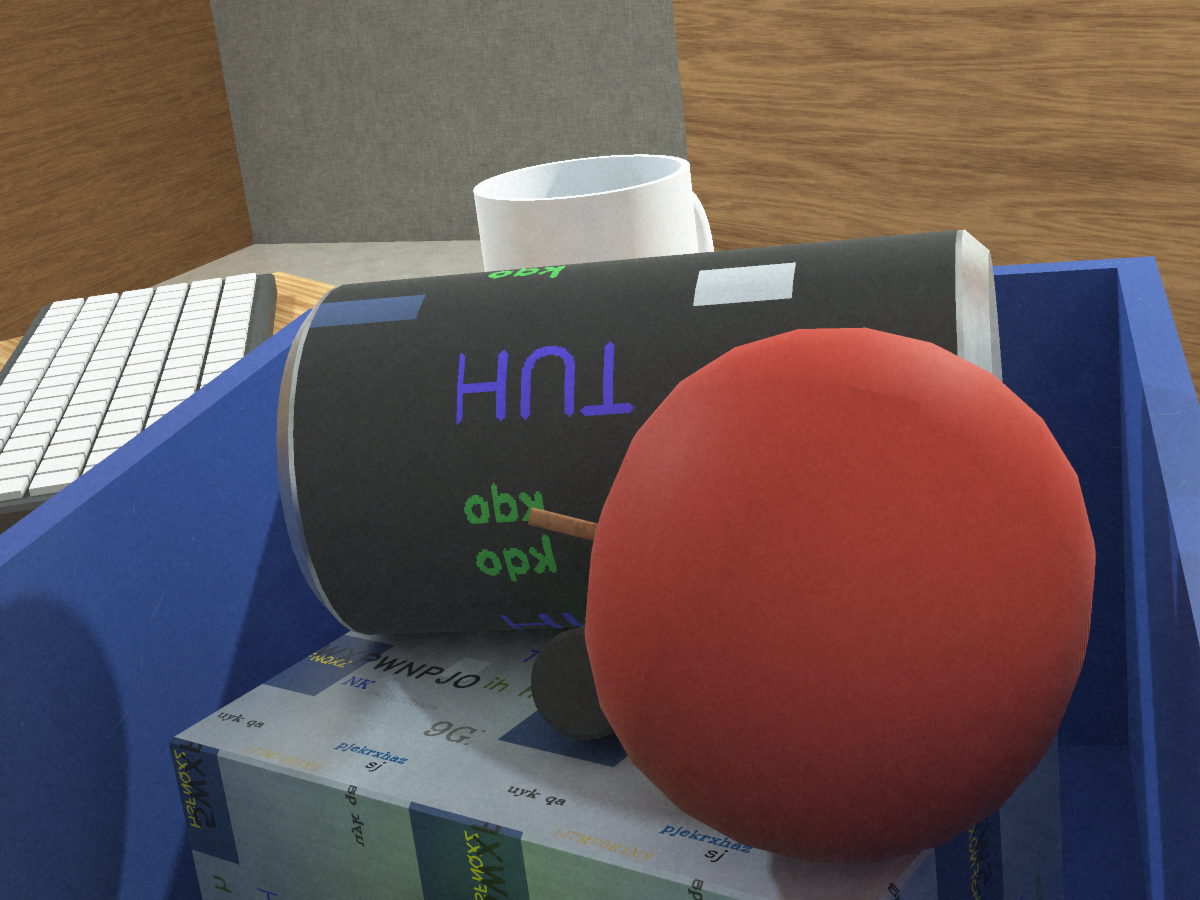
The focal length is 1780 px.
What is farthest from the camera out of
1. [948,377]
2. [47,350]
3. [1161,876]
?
[47,350]

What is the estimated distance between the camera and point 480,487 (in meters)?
0.297

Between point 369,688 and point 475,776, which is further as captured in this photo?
point 369,688

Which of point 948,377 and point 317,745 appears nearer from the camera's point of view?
point 948,377

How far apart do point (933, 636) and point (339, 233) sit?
184.64 inches

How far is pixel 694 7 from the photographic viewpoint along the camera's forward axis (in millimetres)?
1205

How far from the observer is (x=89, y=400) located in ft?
2.558

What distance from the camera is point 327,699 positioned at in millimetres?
316

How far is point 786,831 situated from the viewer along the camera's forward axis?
22.5cm

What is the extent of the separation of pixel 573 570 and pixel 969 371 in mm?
91

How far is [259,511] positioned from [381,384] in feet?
0.317

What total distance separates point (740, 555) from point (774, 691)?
1.7cm

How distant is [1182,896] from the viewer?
0.263 metres

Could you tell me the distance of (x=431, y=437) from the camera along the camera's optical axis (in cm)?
29.9

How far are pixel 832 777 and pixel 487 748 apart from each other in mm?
90

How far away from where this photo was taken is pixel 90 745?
12.47 inches

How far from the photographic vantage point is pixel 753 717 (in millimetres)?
215

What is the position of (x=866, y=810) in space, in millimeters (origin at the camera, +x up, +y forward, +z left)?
(-44, 219, -33)

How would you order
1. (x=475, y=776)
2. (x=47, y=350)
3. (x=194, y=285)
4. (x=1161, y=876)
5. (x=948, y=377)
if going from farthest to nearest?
(x=194, y=285)
(x=47, y=350)
(x=1161, y=876)
(x=475, y=776)
(x=948, y=377)

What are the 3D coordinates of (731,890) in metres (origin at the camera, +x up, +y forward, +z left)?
(-0.060, 0.245, -0.018)

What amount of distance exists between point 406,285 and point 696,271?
54 mm

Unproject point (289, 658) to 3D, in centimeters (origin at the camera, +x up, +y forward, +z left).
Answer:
(-4.7, 40.1, 7.0)

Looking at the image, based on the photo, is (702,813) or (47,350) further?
(47,350)
